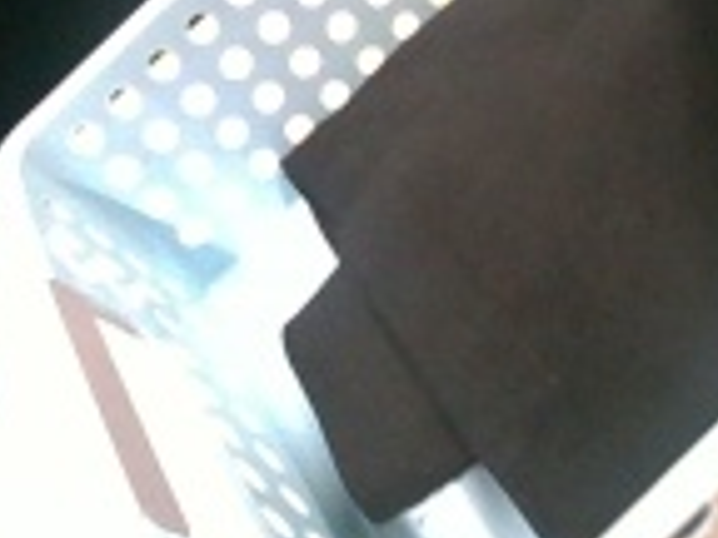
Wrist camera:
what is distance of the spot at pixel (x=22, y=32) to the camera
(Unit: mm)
about 1009 mm
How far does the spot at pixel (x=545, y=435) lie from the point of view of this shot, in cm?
about 20.2 cm
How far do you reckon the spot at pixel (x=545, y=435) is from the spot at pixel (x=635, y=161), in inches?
about 2.3 in
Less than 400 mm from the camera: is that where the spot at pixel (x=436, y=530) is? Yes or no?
yes
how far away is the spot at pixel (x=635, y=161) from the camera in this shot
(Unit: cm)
about 22.1 cm
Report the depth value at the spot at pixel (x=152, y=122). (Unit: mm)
about 307 mm
